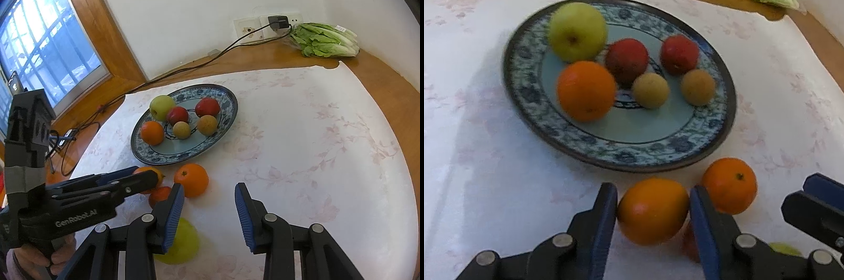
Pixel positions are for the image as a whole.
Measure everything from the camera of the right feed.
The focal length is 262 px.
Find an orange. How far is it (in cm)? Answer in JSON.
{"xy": [652, 217], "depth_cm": 10.9}
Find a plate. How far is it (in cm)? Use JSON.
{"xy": [707, 147], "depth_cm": 16.3}
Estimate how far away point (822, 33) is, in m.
0.490
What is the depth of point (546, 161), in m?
0.141
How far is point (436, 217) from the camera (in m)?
0.099
